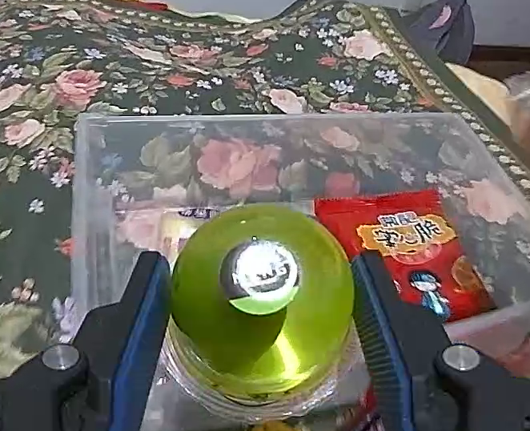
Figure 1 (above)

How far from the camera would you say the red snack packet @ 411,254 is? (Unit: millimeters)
286mm
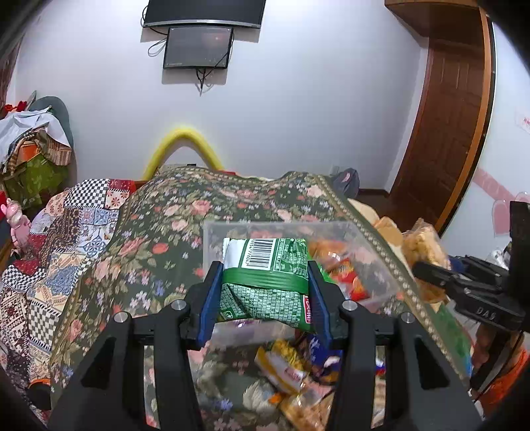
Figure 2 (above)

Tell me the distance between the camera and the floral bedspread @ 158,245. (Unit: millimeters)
315mm
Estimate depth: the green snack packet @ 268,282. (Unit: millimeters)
98mm
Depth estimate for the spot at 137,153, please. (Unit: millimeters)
1151mm
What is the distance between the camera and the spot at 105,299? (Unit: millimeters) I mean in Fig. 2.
234mm
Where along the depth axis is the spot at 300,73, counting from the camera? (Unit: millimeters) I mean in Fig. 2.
1160mm
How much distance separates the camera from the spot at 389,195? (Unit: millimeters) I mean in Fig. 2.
2018mm
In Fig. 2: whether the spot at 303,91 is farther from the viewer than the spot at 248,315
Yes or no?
yes
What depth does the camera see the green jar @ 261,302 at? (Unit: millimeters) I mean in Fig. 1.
99mm
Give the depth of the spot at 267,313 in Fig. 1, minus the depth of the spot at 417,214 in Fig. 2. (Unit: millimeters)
-1550mm
